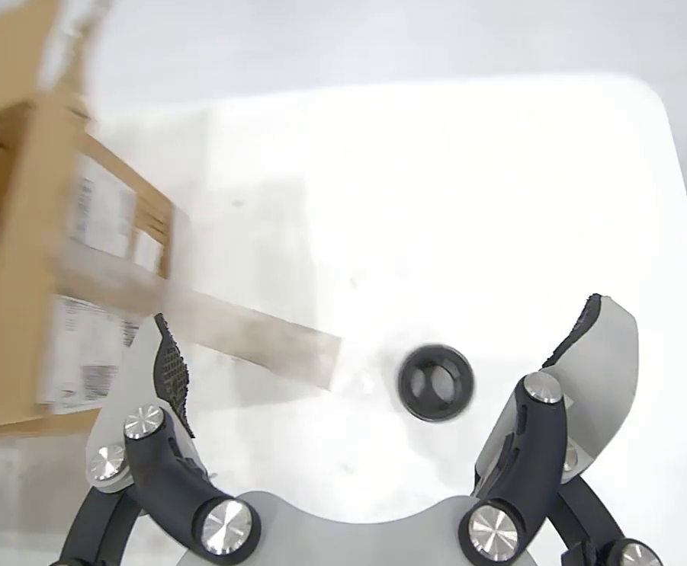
<question>Please report the distance between the lens and the spot at pixel 331,4.</question>
<answer>149 cm</answer>
<question>How far away from the viewer does the loose tape strip near 252,338 sit?</question>
<answer>37 cm</answer>
<question>Check which of the spot at pixel 436,45 and the spot at pixel 202,20 is farther from the camera.</question>
<answer>The spot at pixel 202,20</answer>
<question>How far off is the spot at pixel 390,44 from whoever took this picture?</question>
<answer>135 cm</answer>
